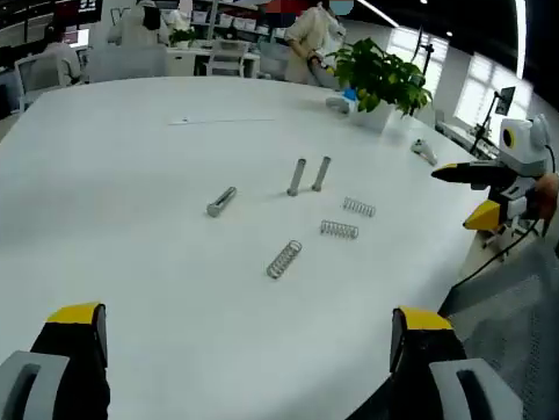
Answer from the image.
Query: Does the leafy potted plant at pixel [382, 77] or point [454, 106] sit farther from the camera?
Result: Point [454, 106] is deeper.
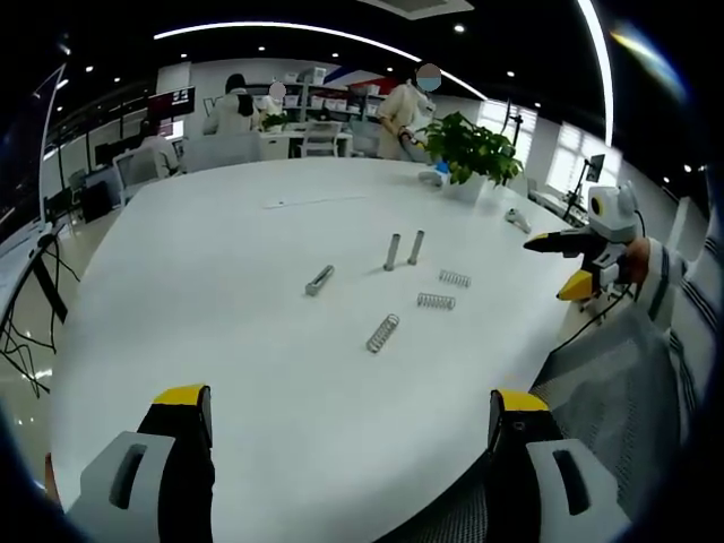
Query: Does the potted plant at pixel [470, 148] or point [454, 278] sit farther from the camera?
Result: The potted plant at pixel [470, 148] is deeper.
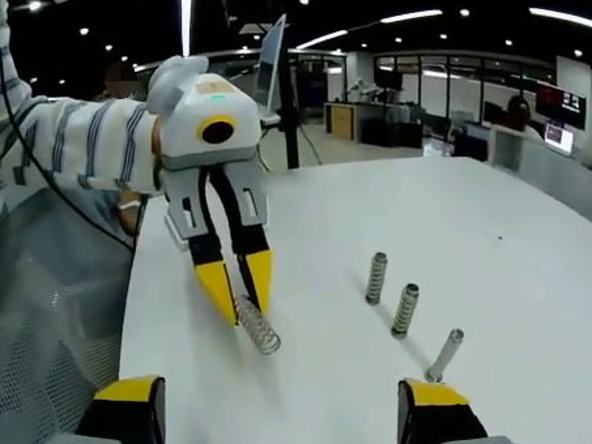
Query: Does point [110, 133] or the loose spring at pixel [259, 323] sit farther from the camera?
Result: Point [110, 133] is deeper.
